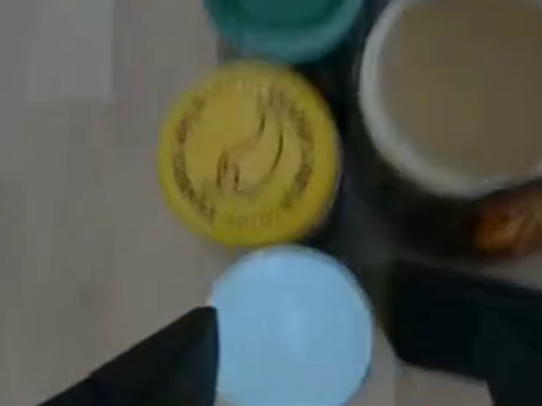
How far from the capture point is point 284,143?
0.142 m

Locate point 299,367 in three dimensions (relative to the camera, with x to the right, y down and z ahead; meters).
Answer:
(0.007, 0.042, 0.137)

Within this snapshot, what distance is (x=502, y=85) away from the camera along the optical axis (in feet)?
0.447

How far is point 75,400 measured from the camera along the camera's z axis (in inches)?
2.64

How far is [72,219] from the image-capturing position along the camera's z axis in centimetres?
26.5

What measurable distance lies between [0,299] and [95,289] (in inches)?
1.89

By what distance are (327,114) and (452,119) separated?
0.104ft

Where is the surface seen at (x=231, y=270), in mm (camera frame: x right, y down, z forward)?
(-10, 18, 143)

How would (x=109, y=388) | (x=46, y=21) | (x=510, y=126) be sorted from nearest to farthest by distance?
(x=109, y=388) < (x=510, y=126) < (x=46, y=21)

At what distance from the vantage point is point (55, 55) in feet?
0.902

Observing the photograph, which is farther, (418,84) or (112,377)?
(418,84)

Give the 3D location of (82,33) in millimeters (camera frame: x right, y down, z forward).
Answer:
(-90, -81, 274)

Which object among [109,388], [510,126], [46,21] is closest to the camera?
[109,388]

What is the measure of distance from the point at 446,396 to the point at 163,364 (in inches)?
7.55

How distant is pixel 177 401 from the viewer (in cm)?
7.9

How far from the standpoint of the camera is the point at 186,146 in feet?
0.478

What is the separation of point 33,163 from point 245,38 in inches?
6.52

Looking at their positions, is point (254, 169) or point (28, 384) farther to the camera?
point (28, 384)

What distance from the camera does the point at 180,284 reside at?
10.04 inches

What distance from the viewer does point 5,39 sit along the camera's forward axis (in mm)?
279

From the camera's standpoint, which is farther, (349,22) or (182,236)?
(182,236)

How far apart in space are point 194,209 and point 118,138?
5.39 inches

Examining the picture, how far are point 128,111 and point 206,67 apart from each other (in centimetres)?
4.3
